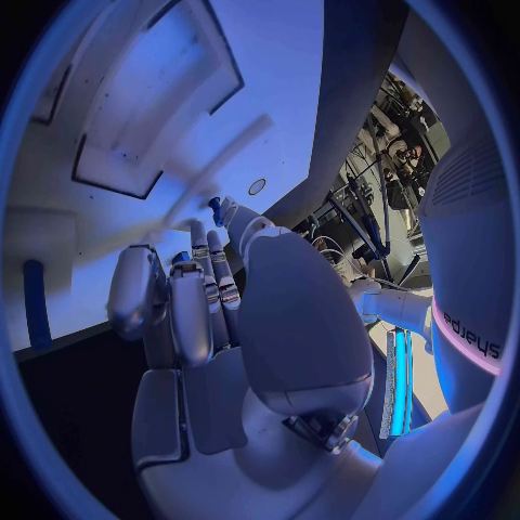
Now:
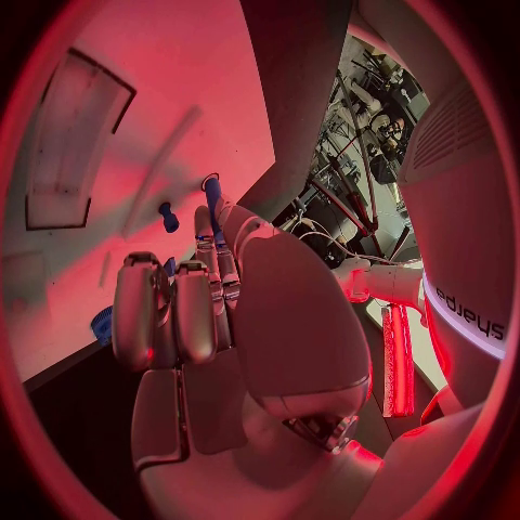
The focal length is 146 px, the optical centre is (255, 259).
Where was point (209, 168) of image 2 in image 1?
[260, 174]
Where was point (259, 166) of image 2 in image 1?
[294, 179]
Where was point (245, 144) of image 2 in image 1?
[291, 158]
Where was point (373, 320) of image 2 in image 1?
[376, 346]
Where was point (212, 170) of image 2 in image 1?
[262, 176]
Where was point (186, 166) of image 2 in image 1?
[244, 167]
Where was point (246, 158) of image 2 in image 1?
[288, 171]
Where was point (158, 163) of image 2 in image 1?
[223, 158]
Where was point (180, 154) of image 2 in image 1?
[243, 155]
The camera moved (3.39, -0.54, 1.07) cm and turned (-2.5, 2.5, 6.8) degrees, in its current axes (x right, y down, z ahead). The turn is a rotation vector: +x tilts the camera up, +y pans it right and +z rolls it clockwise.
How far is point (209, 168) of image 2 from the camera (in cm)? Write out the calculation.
Match in image 1: (260, 174)
Lens distortion: too large to triangulate
Estimated depth ≈ 12.7 cm
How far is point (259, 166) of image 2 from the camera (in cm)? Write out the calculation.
Match in image 1: (294, 179)
Lens distortion: too large to triangulate
Estimated depth ≈ 19.9 cm
